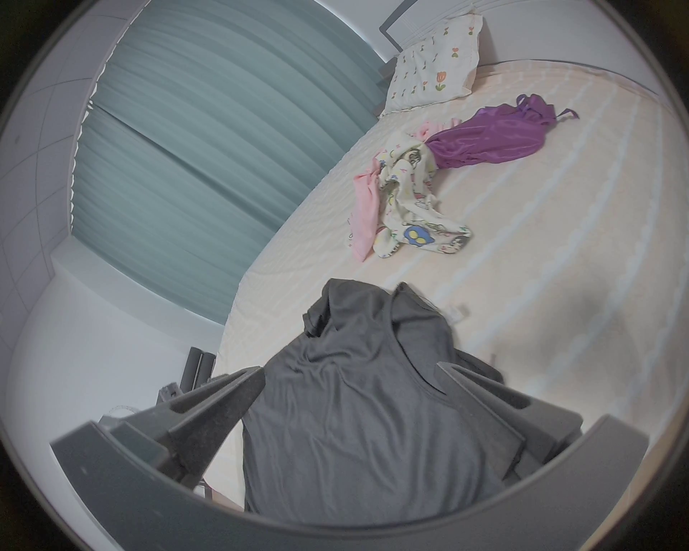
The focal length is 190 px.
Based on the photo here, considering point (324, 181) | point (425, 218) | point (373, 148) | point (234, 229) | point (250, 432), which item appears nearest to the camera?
point (425, 218)

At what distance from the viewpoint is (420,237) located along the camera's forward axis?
269 millimetres

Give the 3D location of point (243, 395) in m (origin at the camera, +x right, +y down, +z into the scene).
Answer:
(-0.045, 0.054, 0.069)

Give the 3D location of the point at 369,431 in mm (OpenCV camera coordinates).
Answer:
(33, 201, 197)

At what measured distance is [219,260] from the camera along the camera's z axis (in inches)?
67.43

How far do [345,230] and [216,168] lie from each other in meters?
1.416

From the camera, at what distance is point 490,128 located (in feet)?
0.674

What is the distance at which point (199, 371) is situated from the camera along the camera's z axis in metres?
1.754

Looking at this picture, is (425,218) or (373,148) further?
(373,148)

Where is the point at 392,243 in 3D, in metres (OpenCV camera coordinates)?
(0.085, -0.058, 0.321)

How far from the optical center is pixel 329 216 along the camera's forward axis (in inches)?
25.83

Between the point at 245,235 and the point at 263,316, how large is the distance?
124.0cm

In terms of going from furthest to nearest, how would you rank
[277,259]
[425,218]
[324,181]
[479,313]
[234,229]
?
[234,229] → [324,181] → [277,259] → [425,218] → [479,313]

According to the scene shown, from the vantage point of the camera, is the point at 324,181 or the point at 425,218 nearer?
the point at 425,218

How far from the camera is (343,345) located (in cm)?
28.6

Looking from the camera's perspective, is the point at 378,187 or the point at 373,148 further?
the point at 373,148

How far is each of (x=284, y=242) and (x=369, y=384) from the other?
87.1 cm

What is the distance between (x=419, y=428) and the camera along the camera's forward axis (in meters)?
0.161

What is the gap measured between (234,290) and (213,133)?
162.3 cm

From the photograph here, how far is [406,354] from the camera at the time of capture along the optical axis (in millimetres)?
220

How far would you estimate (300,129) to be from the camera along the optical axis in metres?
1.135

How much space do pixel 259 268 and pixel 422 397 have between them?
114.6cm

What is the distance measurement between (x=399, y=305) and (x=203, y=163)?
5.726 ft
